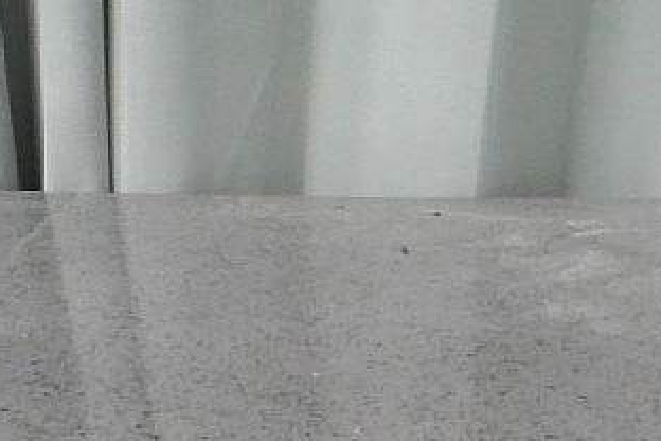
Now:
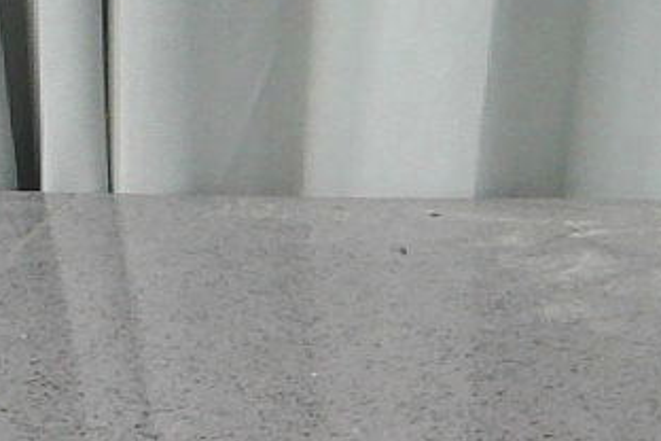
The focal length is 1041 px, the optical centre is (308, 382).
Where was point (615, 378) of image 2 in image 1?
[617, 378]
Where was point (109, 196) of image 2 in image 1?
[110, 195]
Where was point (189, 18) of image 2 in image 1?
[190, 17]
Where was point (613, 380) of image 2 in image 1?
[615, 380]
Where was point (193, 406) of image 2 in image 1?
[194, 405]
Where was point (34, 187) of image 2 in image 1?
[36, 187]
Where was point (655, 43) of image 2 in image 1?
[657, 42]
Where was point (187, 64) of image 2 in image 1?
[188, 63]
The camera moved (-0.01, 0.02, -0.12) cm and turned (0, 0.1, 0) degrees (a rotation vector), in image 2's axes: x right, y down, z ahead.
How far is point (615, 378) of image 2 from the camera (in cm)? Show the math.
In image 1: (617, 378)
Lens distortion: small
Corrected for the turn = (617, 378) rotated by (0, -0.1, 0) degrees = (615, 378)
Shift in x = 615 - 615 = 0 px, too small to triangulate
Depth by eye ≈ 40.1 cm
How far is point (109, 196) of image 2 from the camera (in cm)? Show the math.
In image 1: (110, 195)
Lens distortion: small
Corrected for the turn = (110, 195) rotated by (0, -0.1, 0) degrees = (108, 195)
Shift in x = 108 - 109 = -1 px, too small to triangulate
Depth by eye ≈ 65.6 cm
